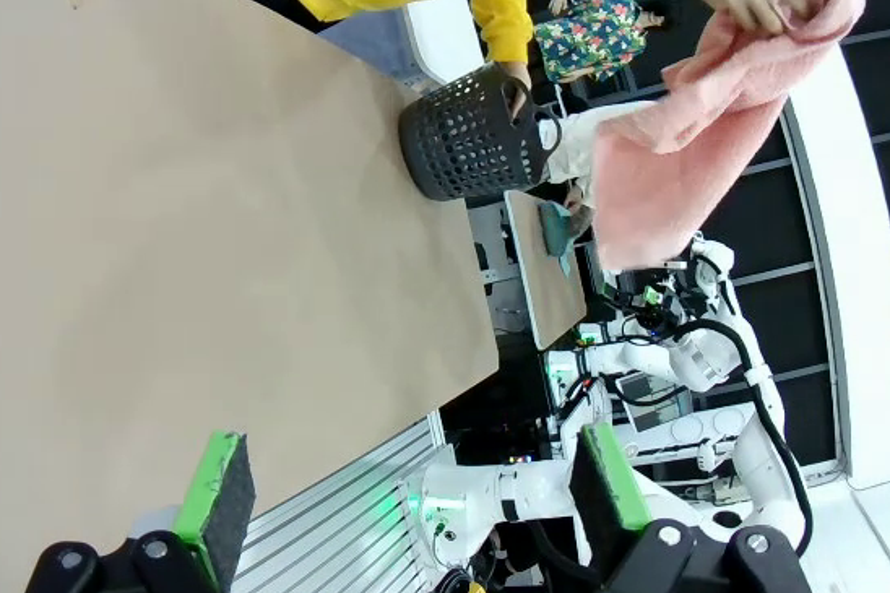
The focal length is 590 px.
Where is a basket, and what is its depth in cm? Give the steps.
Position in the image: (466, 148)
Endpoints: (453, 83), (504, 190)
Span in pixels = √((504 - 453)² + (190 - 83)²) = 119 px
Real span ≈ 20.4 cm
Distance from the camera = focal length · real span / span in pixels = 590 · 20.4 / 119 = 101.1 cm
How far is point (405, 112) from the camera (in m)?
1.027
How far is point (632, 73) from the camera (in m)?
4.075
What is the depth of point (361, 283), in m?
0.799
